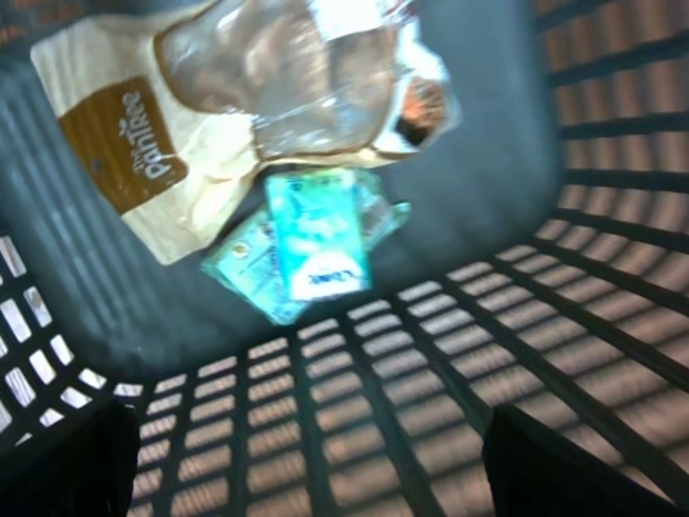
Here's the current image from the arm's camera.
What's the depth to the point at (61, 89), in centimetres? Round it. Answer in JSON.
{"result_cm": 27}

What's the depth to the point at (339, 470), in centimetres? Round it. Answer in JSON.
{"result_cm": 19}

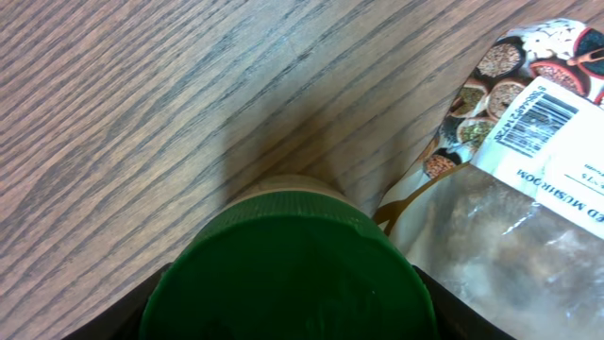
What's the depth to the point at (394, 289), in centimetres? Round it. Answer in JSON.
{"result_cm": 7}

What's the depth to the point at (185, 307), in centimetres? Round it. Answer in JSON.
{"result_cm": 7}

